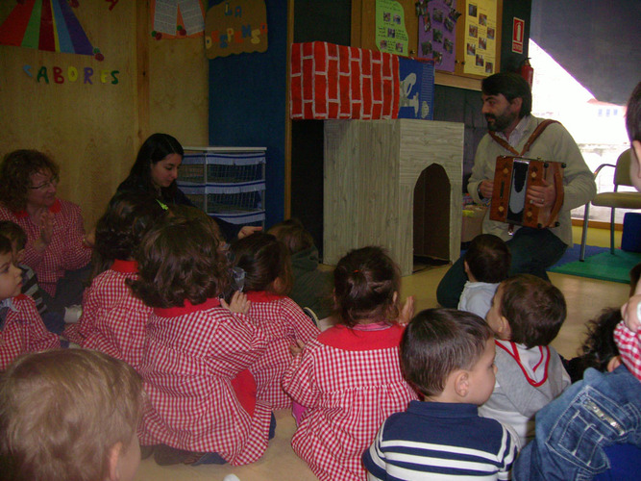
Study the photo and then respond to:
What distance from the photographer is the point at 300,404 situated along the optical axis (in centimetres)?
207

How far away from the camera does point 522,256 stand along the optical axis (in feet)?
10.0

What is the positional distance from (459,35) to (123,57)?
3.85m

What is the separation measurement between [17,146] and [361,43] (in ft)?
9.34

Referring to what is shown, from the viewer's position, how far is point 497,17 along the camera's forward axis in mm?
6867

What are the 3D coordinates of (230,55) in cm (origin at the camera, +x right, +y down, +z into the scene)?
(-73, -149, 455)

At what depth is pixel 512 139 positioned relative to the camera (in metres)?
3.34

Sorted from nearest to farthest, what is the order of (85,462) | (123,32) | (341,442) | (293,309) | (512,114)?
(85,462) < (341,442) < (293,309) < (512,114) < (123,32)

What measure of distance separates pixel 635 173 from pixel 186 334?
4.70 ft

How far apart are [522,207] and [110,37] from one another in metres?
2.95

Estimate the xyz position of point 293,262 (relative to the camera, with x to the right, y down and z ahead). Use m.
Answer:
(-0.14, 0.11, 2.87)

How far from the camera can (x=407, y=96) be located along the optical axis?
530 cm

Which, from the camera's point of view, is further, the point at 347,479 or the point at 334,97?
the point at 334,97

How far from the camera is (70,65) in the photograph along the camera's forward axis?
3.71 metres

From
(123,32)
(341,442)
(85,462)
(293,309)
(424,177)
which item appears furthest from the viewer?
(424,177)

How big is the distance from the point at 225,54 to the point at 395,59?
146 centimetres

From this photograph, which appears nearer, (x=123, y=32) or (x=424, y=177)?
(x=123, y=32)

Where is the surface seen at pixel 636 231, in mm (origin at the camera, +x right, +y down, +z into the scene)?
(3504, -101, 6258)

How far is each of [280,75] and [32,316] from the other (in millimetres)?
2874

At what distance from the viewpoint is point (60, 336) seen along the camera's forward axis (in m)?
2.81

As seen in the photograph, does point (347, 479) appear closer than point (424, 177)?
Yes

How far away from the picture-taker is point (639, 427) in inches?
29.5

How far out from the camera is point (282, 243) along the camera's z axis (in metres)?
2.36
